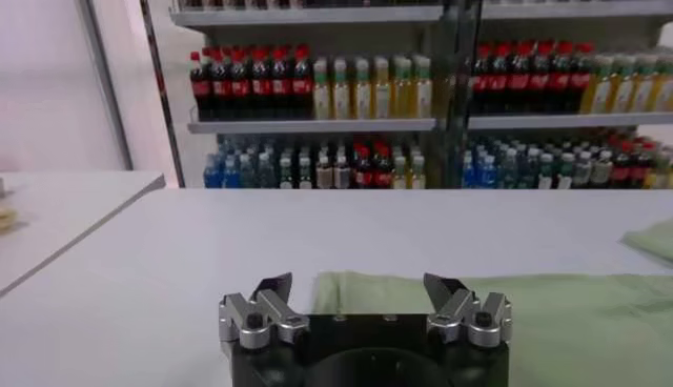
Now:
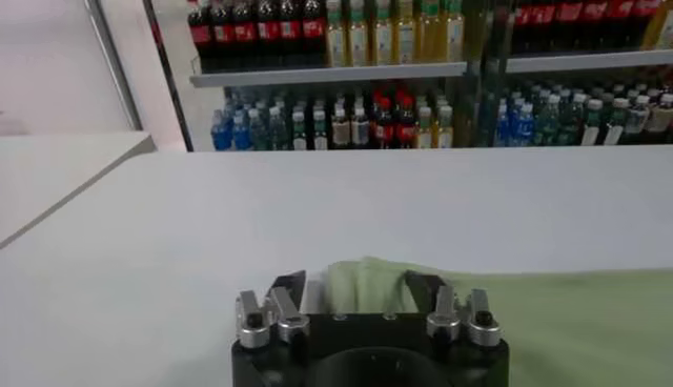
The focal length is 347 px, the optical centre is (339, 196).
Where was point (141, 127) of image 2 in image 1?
[132, 168]
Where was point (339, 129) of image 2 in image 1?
[322, 175]
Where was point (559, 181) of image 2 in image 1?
[490, 213]
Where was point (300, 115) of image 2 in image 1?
[287, 160]
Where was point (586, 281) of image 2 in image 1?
[496, 277]
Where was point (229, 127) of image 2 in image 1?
[221, 170]
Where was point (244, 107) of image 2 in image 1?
[235, 152]
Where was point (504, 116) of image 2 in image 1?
[469, 166]
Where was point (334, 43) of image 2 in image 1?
[320, 99]
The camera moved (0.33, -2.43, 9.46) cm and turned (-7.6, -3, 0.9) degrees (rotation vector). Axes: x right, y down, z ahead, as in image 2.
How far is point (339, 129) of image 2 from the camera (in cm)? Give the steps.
Same point in image 1: (322, 175)
Lens distortion: small
With the camera's turn undone = (322, 175) rotated by (7.6, 3, -0.9) degrees = (339, 128)
Disparity in y = 128 - 129 = -1 px, too small to triangulate
Estimated depth ~ 119.0 cm
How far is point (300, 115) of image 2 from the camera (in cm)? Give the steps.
Same point in image 1: (287, 160)
Lens distortion: small
With the camera's turn undone = (287, 160) rotated by (7.6, 3, -0.9) degrees = (304, 114)
Disparity in x = 304 - 300 = 4 px, too small to triangulate
Estimated depth ~ 119.6 cm
